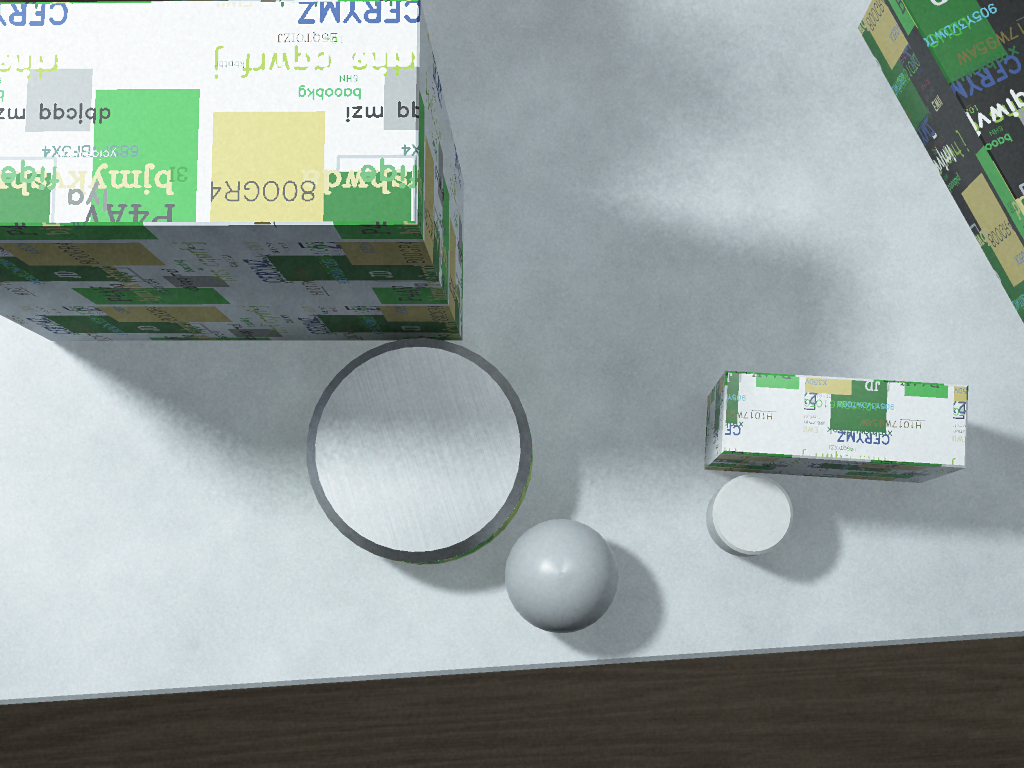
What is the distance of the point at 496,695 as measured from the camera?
1.454 meters

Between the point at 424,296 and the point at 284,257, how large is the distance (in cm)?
7.3

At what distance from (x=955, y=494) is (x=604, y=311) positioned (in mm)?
155

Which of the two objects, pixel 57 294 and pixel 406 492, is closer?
pixel 57 294

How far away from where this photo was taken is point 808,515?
24.56 inches

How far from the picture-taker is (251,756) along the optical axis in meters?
1.453

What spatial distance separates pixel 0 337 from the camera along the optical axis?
0.644 meters

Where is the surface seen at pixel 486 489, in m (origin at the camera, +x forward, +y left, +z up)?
(0.594, 0.009, -0.039)

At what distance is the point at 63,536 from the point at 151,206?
23.1 cm

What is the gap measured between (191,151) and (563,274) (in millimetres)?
224

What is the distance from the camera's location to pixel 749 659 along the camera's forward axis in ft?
4.760

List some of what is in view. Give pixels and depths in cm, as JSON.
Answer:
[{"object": "box", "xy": [836, 427], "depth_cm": 55.6}, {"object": "ball", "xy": [561, 576], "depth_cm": 58.1}]

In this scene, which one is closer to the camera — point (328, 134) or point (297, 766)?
point (328, 134)

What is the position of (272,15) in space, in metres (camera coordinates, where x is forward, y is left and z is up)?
(0.450, 0.068, 0.104)

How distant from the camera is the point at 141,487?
2.080 feet

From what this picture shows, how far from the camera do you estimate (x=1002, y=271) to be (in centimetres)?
62.5

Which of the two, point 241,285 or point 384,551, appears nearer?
point 241,285

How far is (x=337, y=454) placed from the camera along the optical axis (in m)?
0.598
